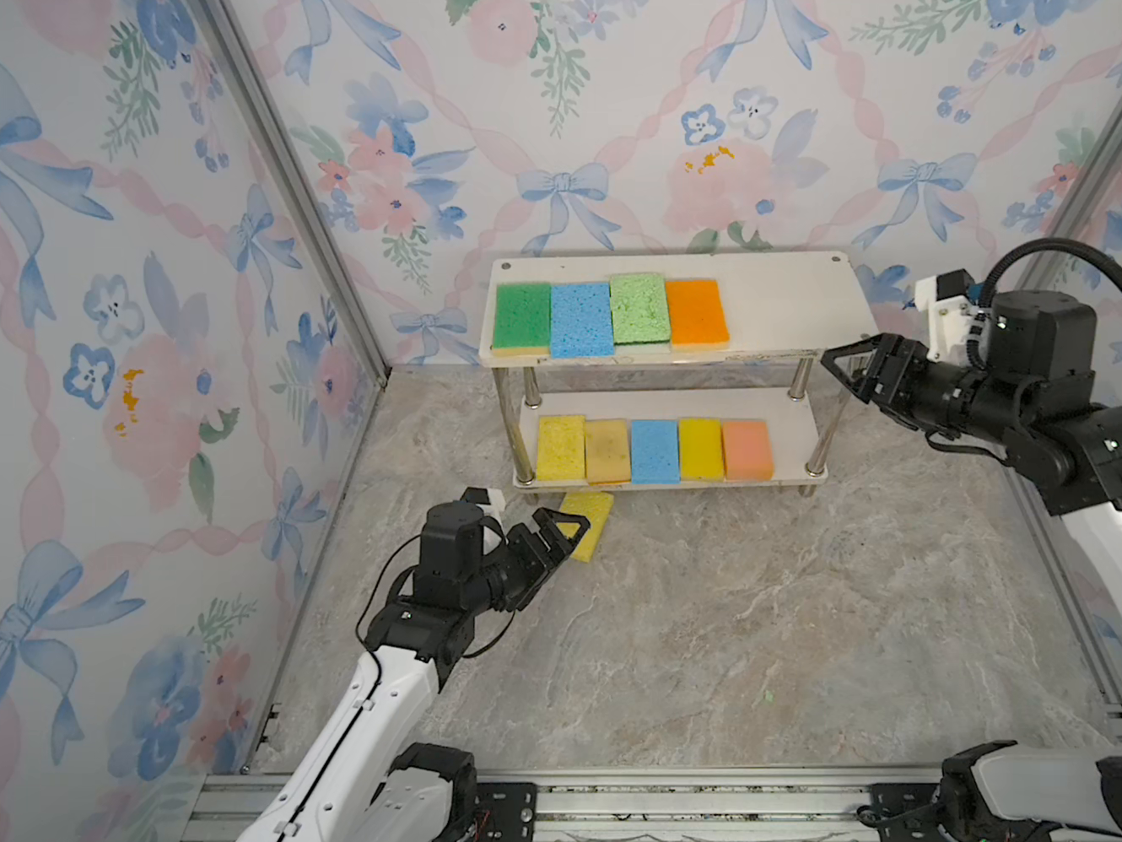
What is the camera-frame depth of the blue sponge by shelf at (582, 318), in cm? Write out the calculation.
Edge pixels: (551, 320), (613, 317)
Actual size ≈ 7.7 cm
Apparent size = sqrt((613 - 551)^2 + (320 - 317)^2) = 62 px
Focal length ≈ 630 px
Distance from the camera = focal length * actual size / apparent size = 630 * 7.7 / 62 = 78.2 cm
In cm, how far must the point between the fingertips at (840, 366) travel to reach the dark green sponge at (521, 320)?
37.9
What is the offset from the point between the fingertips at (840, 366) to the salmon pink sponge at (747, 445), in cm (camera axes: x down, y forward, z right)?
8.9, 34.8, -4.1
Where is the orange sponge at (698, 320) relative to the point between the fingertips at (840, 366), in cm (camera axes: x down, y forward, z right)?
-6.9, 11.4, -14.1
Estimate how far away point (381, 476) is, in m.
1.07
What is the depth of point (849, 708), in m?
0.84
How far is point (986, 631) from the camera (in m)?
0.90
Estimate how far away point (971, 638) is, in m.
0.90
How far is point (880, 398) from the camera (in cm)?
56.5
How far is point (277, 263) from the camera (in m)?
0.94
